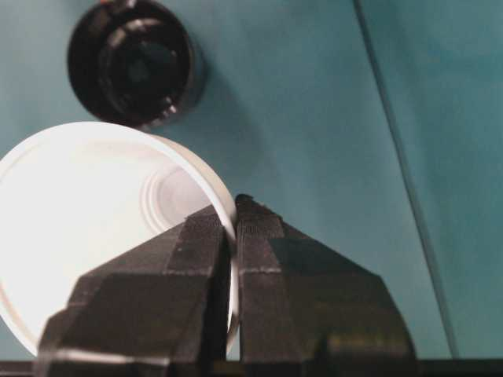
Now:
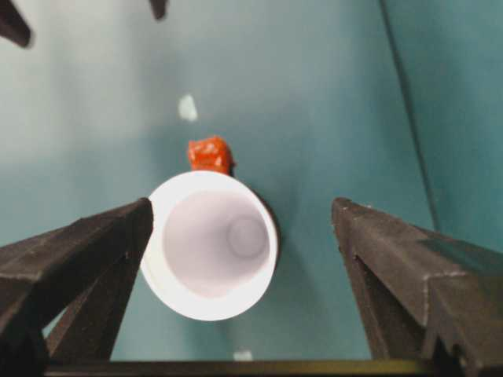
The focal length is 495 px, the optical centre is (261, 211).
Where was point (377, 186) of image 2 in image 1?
[308, 13]
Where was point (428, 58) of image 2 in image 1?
out of view
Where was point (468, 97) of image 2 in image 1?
out of view
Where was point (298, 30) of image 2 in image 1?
out of view
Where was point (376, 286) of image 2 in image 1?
on the gripper
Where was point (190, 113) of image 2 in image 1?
out of view
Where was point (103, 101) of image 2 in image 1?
out of view
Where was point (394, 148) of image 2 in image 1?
out of view
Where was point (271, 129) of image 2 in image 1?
out of view
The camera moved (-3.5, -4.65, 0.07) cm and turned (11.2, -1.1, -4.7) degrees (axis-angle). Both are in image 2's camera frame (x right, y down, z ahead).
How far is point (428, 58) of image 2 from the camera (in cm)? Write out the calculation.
In image 1: out of view, so can't triangulate
Estimated depth: about 34.4 cm
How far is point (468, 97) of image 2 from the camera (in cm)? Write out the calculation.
In image 1: out of view, so can't triangulate
Estimated depth: about 34.2 cm
